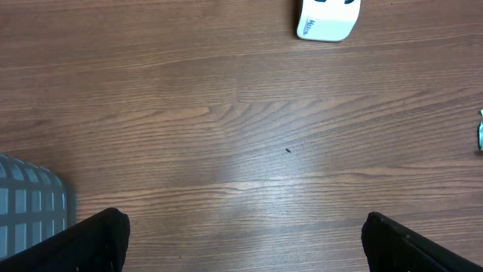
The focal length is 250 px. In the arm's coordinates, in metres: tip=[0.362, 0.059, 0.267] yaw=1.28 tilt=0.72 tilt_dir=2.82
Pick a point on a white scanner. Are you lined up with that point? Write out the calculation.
White scanner: pixel (329, 16)
Going straight down, the gripper lands at: (236, 208)
Gap right in the image ≈ 0.141 m
Gap up in the image ≈ 0.290 m
Image right, in the arm's axes = (cos(yaw), sin(yaw)) = (cos(1.28), sin(1.28)) = (0.287, 0.958)
Image up, in the arm's axes = (-sin(yaw), cos(yaw)) = (-0.958, 0.287)
Move = gap right × image right + gap up × image up = 0.141 × (0.287, 0.958) + 0.290 × (-0.958, 0.287) = (-0.237, 0.218) m
Goal = tip + move = (0.362, 0.059) + (-0.237, 0.218) = (0.125, 0.277) m
Length of the move = √((-0.237)² + 0.218²) = 0.322 m
Lined up (within 0.02 m)? 0.322 ≥ 0.02, so no
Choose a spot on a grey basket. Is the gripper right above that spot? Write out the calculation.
Grey basket: pixel (38, 199)
Going straight down, the gripper lands at: (236, 208)
Gap right in the image ≈ -0.214 m
Gap up in the image ≈ 0.008 m
Image right, in the arm's axes = (cos(yaw), sin(yaw)) = (cos(1.28), sin(1.28)) = (0.287, 0.958)
Image up, in the arm's axes = (-sin(yaw), cos(yaw)) = (-0.958, 0.287)
Move = gap right × image right + gap up × image up = -0.214 × (0.287, 0.958) + 0.008 × (-0.958, 0.287) = (-0.069, -0.203) m
Goal = tip + move = (0.362, 0.059) + (-0.069, -0.203) = (0.293, -0.144) m
Length of the move = √((-0.069)² + (-0.203)²) = 0.214 m
Lined up (within 0.02 m)? 0.214 ≥ 0.02, so no
